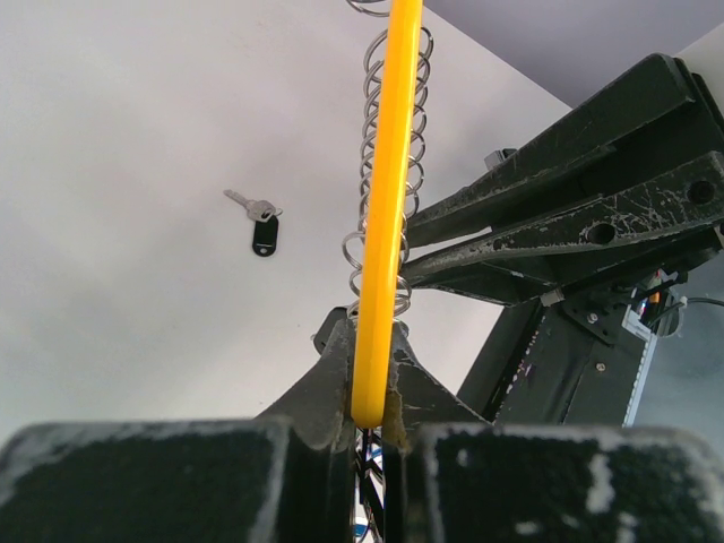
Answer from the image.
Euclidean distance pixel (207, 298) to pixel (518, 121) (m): 0.480
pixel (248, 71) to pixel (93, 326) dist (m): 0.337
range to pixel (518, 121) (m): 0.664
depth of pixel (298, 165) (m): 0.524
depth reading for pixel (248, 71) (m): 0.570
